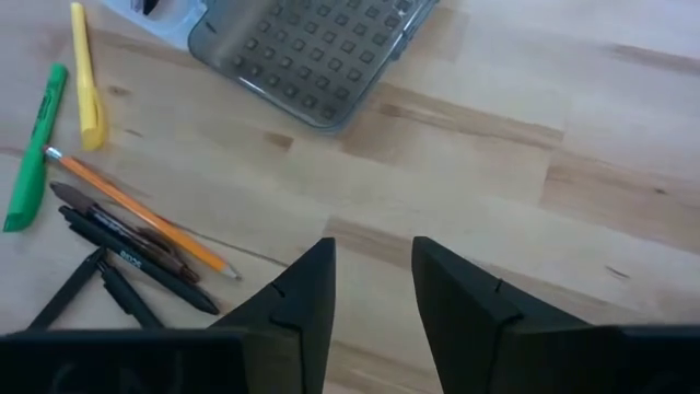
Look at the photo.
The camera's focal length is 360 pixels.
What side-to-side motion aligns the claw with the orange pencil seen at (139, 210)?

6.6 in to the left

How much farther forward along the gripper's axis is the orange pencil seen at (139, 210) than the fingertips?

about 5.9 in

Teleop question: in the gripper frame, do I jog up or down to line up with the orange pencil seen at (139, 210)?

down

